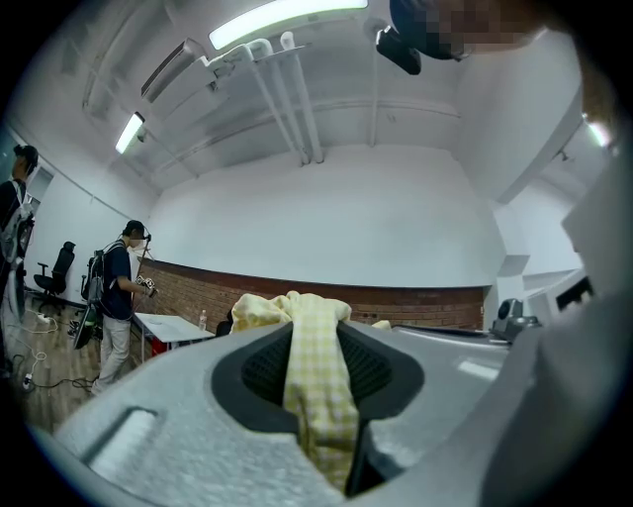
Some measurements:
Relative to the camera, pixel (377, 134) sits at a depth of 56.9in.
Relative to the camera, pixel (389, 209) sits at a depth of 49.3in.
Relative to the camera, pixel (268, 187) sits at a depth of 64.6in.
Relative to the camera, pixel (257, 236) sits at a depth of 56.8in.
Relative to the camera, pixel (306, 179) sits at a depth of 61.5in.
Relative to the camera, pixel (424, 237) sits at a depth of 43.5in.
